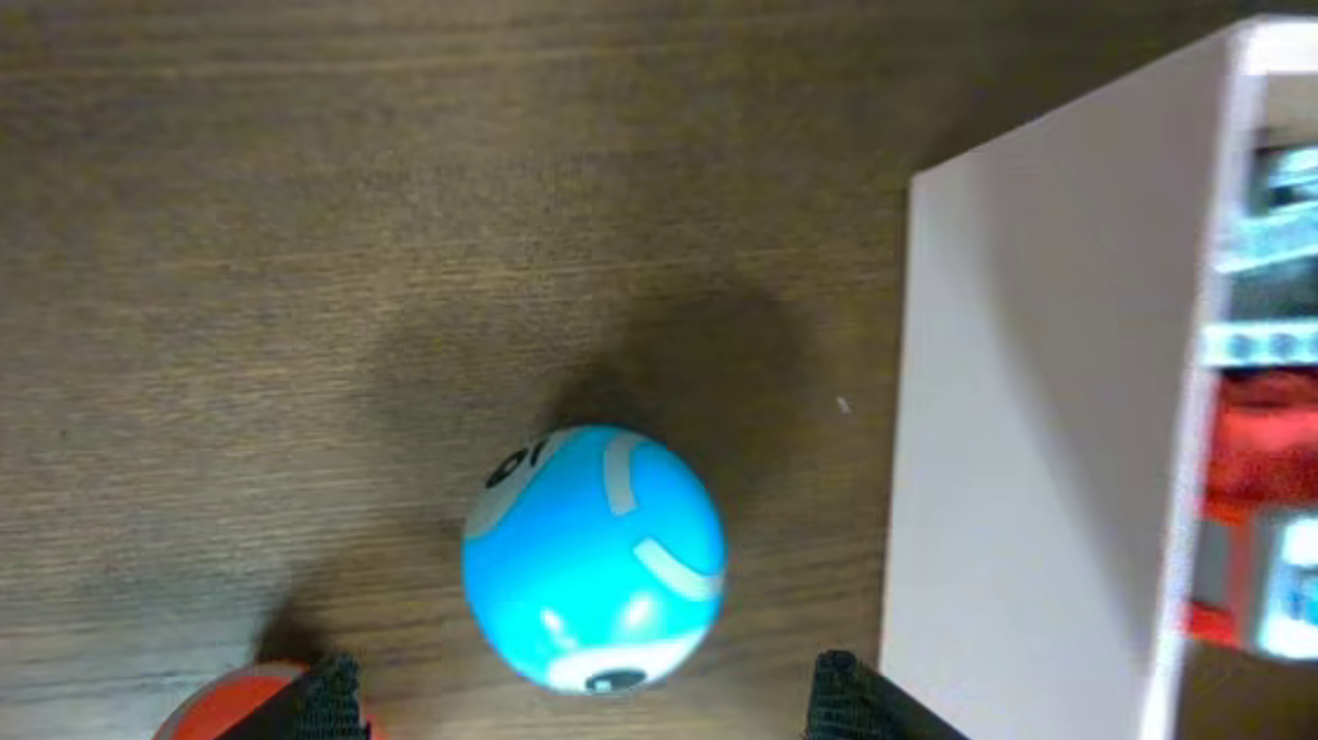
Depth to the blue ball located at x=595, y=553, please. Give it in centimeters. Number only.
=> 15.3
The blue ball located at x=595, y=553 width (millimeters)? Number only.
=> 56
